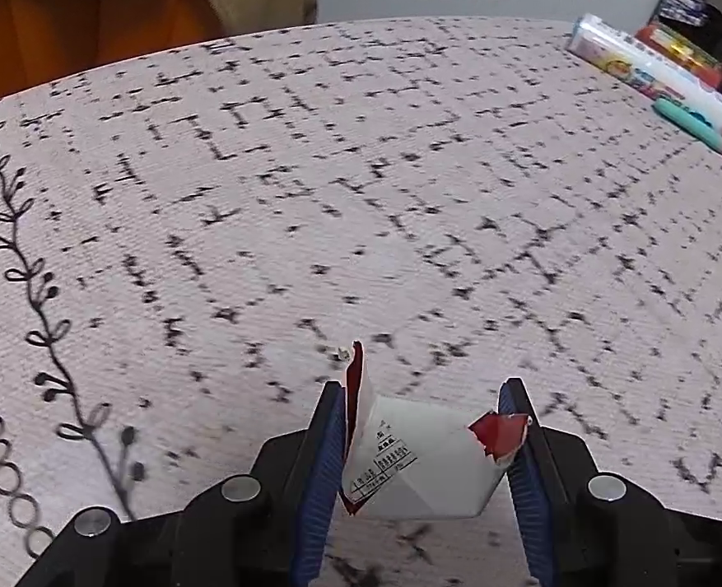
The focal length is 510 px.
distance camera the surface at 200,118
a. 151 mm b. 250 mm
b
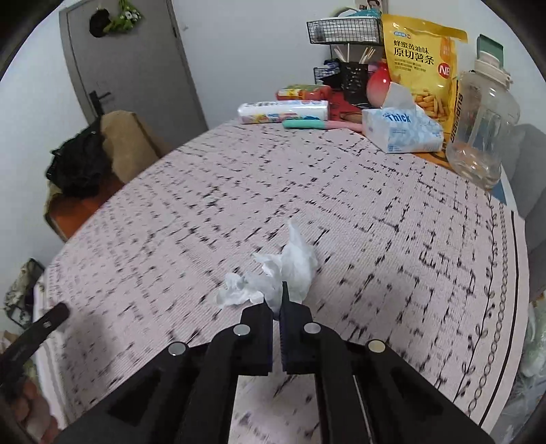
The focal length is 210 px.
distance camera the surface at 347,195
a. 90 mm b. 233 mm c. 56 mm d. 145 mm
b
